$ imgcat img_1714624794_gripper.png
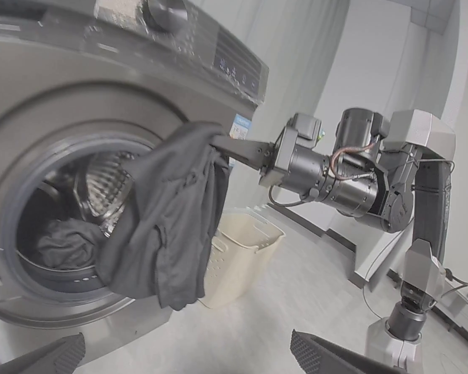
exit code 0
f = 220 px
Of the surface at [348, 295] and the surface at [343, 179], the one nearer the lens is the surface at [343, 179].
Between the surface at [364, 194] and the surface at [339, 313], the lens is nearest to the surface at [364, 194].
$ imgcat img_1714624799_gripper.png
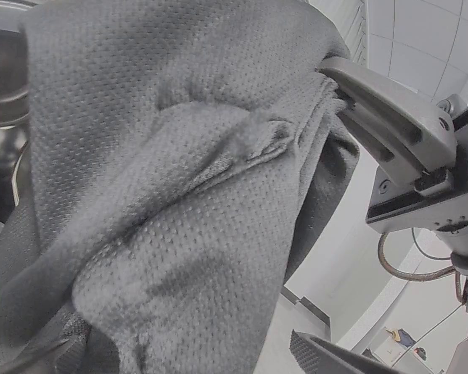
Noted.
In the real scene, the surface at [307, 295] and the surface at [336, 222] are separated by 88.3 centimeters, point to point.
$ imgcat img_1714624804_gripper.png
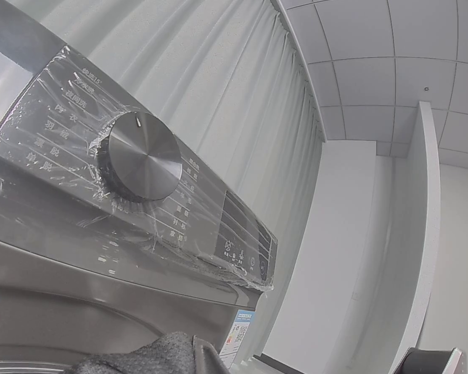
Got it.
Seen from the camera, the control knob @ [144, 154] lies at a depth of 13.0 centimeters.
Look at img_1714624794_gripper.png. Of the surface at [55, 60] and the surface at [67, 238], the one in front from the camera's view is the surface at [55, 60].
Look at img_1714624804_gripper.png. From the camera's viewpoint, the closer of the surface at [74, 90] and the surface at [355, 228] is the surface at [74, 90].
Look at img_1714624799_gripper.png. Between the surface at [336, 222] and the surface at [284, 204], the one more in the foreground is the surface at [284, 204].
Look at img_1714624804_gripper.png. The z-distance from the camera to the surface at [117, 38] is 64.7 centimeters.
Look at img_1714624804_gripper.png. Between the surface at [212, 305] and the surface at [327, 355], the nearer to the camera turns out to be the surface at [212, 305].
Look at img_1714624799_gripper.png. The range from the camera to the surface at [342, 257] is 232.3 centimeters.
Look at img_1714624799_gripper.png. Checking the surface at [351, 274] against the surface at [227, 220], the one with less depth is the surface at [227, 220].
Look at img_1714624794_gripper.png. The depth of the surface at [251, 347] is 72.9 centimeters.
